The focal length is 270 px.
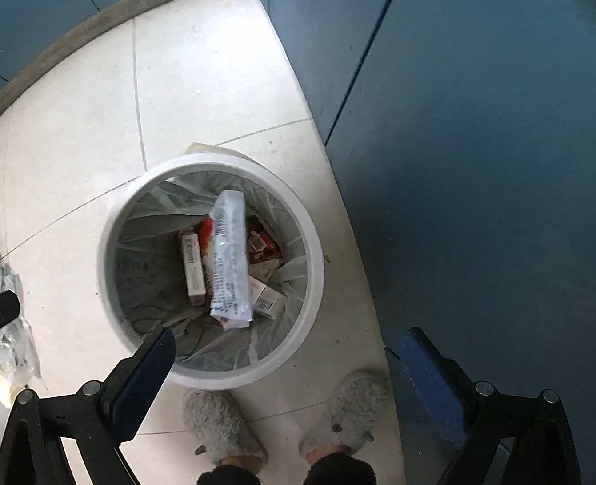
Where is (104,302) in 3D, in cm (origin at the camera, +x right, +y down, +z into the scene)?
(-21.4, 6.5, 24.3)

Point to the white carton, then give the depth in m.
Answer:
(194, 268), 0.372 m

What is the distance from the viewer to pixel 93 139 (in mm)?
502

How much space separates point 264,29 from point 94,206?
1.944ft

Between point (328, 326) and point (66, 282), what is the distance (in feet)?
2.060

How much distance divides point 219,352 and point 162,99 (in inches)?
21.96

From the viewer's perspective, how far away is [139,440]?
480mm

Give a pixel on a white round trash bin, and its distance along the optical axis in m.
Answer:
(311,256), 0.251 m

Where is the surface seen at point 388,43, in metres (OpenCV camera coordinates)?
(0.067, -0.145, 0.152)

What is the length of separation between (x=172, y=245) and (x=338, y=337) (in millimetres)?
359

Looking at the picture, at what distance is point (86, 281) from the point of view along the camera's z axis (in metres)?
0.490

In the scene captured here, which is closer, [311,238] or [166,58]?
[311,238]

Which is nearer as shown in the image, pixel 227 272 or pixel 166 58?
pixel 227 272

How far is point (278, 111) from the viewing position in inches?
20.76

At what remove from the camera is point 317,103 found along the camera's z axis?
15.34 inches

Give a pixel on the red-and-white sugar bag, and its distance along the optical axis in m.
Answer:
[229, 256], 0.292 m

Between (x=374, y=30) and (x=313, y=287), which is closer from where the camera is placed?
(x=374, y=30)

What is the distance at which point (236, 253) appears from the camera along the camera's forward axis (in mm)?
293

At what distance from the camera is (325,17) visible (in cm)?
22.4

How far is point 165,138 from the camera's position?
51.3cm
